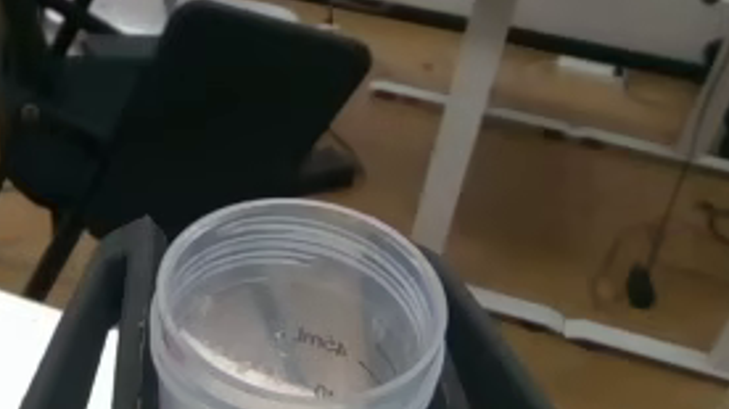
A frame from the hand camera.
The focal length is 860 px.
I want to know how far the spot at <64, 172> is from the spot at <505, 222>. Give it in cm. About 126.8 cm.
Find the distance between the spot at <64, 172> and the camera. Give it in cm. About 106.1 cm.
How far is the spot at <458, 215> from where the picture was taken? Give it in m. About 2.114 m.
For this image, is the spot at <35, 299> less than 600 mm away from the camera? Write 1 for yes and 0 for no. 0
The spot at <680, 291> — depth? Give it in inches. About 78.7 in.
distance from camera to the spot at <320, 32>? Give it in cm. About 99.5 cm.
